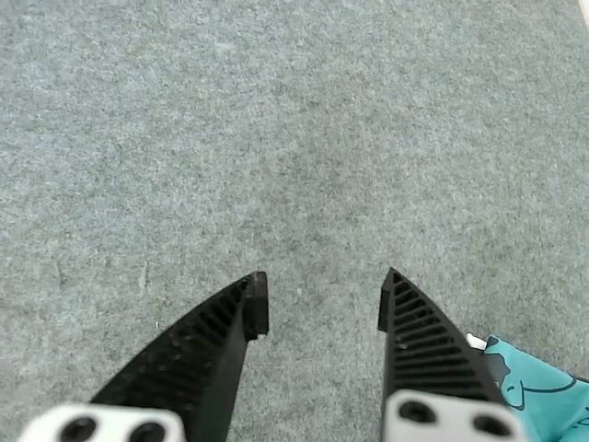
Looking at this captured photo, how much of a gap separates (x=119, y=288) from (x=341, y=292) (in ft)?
0.55

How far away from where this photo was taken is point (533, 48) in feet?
1.52

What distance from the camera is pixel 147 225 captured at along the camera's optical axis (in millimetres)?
311

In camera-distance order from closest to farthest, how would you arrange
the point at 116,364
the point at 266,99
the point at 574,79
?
the point at 116,364 < the point at 266,99 < the point at 574,79

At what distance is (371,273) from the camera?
13.77 inches

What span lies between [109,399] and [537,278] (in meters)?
0.42

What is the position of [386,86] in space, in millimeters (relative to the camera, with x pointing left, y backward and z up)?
(-99, -402, 123)

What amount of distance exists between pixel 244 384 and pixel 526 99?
402mm

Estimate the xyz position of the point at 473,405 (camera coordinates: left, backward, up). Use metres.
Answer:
(-0.034, -0.074, -0.034)

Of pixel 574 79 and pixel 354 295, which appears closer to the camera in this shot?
pixel 354 295

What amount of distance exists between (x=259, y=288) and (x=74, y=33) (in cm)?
30.7

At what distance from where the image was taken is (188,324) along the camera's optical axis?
0.10 metres

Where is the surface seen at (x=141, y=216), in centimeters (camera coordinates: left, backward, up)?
(10.5, -31.1, -0.1)

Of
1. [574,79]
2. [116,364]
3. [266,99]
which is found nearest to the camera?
[116,364]

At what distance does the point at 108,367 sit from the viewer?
28.2 cm

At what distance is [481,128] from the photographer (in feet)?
1.39

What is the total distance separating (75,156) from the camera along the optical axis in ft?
1.02

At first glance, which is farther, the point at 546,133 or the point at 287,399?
the point at 546,133

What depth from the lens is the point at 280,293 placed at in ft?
1.07

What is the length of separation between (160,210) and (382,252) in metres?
0.18

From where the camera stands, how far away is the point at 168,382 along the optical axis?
8.7 cm

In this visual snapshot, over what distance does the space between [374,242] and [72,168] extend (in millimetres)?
244
